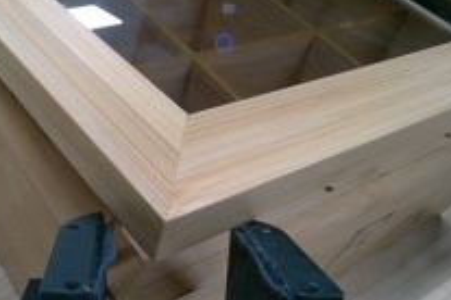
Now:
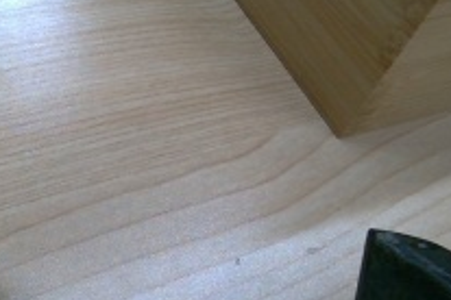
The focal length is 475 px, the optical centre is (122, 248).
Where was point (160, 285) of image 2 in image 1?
out of view
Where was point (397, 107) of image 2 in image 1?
out of view
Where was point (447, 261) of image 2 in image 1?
on the gripper
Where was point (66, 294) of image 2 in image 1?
out of view
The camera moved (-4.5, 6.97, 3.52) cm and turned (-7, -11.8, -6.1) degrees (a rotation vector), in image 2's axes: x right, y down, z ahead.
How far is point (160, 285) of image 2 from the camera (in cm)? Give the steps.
In image 1: out of view, so can't triangulate
Estimated depth: about 11.1 cm
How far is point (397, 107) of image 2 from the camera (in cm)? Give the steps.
In image 1: out of view, so can't triangulate
Estimated depth: about 13.2 cm
